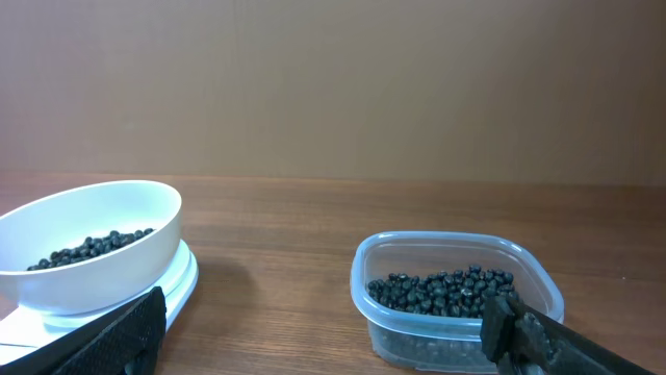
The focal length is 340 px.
- From where this photo was taken, how far away is the brown wall at (333, 84) (cm)? Round it. Reply in plain English.
- The brown wall at (333, 84) lies at roughly 56 centimetres from the camera.
- What's the distance from my viewpoint to the surface at (638, 201) (cm)? Round it. Reply in plain English.
- The camera is separated from the surface at (638, 201) by 53 centimetres.
- Nearer to camera: the surface at (298, 226), or the surface at (46, 184)? Reply in plain English.
- Between the surface at (298, 226) and the surface at (46, 184), the one closer to the camera is the surface at (298, 226).
- distance camera the surface at (549, 286)
I need it in cm. Round it. Reply in plain English.
- The camera's distance to the surface at (549, 286) comes out to 26 centimetres.
- In this image, which is closer: the surface at (214, 191) or the surface at (188, 281)? Reply in plain English.
- The surface at (214, 191) and the surface at (188, 281) differ in depth, and the closer of them is the surface at (188, 281).
- Estimate depth: the surface at (233, 358). I need it in cm. Round it. Reply in plain English.
- Relative to the camera, the surface at (233, 358) sits at a depth of 29 centimetres.
